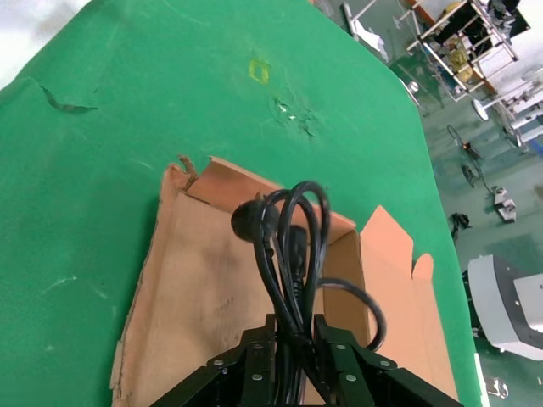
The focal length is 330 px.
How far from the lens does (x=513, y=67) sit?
4.65 metres

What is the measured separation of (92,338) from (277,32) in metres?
0.50

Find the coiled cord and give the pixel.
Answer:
[285,227]

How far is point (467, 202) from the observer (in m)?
3.04

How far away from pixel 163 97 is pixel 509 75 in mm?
5933

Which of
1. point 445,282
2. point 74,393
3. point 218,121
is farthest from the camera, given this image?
point 445,282

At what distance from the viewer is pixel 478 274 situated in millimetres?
1985

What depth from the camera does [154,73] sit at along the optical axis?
0.34 m

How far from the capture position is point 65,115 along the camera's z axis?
25.9 cm

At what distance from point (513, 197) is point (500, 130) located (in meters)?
1.59

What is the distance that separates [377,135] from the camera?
23.51 inches

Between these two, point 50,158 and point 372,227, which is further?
point 372,227

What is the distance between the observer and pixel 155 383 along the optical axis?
0.744 ft

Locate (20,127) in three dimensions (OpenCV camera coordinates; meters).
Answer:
(-0.181, -0.056, 0.236)

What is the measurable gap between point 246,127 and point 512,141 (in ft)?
20.18

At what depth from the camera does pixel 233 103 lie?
15.71 inches

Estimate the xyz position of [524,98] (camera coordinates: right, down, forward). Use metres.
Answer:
(3.850, -1.637, 5.031)

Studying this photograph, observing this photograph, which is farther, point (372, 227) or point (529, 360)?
point (529, 360)

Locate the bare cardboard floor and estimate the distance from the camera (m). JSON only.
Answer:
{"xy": [196, 280], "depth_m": 0.276}
